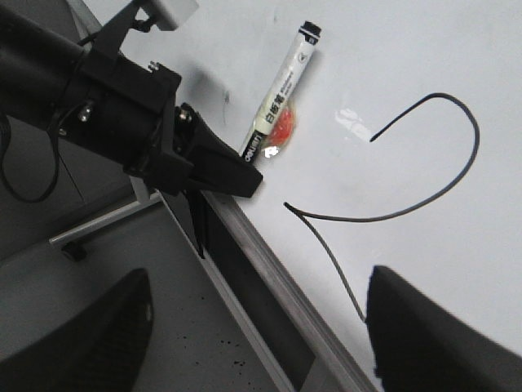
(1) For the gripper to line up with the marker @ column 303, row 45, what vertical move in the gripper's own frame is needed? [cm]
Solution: Up 6.6 cm.
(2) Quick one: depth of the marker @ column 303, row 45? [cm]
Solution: 27.8 cm.
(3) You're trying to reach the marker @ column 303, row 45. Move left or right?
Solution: Right.
